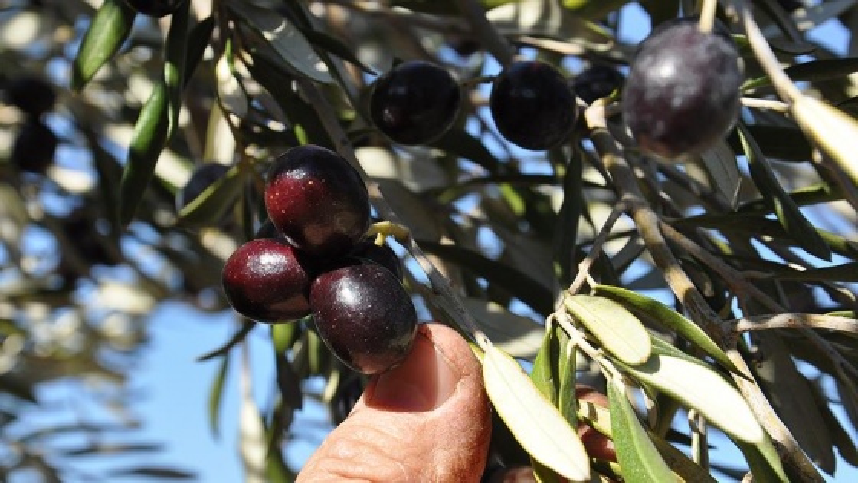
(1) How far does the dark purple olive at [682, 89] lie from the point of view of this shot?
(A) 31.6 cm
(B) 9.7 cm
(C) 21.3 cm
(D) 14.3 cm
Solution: A
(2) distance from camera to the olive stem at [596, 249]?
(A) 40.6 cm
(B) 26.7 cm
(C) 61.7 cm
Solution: A
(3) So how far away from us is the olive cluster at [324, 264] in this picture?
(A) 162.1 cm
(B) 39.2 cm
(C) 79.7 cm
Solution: B
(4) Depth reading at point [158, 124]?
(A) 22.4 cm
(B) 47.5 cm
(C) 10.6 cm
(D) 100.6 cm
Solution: B
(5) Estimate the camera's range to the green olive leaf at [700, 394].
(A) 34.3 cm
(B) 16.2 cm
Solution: A
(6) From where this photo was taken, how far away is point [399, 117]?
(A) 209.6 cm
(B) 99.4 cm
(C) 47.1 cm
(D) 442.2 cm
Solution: C
